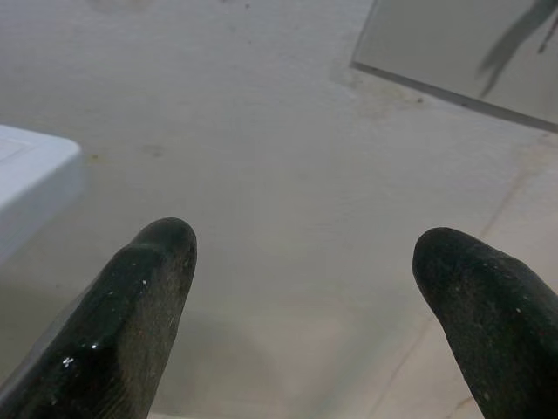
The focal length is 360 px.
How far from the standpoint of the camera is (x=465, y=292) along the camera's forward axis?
0.257 ft

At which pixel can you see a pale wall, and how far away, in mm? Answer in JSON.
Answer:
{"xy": [261, 148], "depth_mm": 424}

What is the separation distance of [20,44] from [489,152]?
1.761 ft

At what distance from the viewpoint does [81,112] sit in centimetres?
39.1

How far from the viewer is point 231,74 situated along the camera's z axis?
1.236ft

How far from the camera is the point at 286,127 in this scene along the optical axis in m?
0.411

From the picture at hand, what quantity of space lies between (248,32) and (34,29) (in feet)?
0.685

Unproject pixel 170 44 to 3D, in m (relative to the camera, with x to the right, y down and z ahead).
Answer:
(-0.113, -0.168, 0.358)

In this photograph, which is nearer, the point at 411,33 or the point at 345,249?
the point at 411,33

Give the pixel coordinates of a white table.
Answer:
(30, 175)

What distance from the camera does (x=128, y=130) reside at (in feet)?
1.328

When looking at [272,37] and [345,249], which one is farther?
[345,249]

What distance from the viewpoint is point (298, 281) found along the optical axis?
54.7 cm

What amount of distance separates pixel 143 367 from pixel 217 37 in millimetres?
355

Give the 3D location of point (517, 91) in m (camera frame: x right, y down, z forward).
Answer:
(0.266, -0.134, 0.396)

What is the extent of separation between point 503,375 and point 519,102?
438 millimetres

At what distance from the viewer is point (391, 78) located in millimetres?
385

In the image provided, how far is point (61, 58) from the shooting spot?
36.0cm

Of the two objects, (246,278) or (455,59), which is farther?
(246,278)
